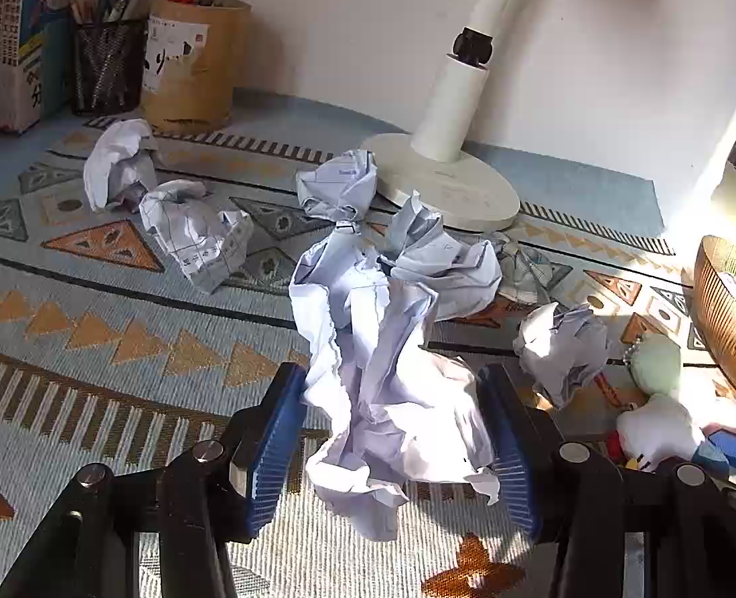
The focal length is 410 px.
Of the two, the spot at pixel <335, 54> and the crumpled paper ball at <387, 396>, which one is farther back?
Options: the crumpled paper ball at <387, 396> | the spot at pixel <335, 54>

the spot at pixel <335, 54>

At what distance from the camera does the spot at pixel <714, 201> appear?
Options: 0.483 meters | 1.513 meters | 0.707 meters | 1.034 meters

0.483 meters

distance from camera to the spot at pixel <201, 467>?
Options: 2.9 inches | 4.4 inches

2.9 inches

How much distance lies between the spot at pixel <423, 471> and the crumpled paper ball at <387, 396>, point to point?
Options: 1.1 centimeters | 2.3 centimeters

2.3 centimeters

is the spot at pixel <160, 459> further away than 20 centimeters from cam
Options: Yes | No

No

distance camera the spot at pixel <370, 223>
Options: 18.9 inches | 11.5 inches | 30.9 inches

11.5 inches

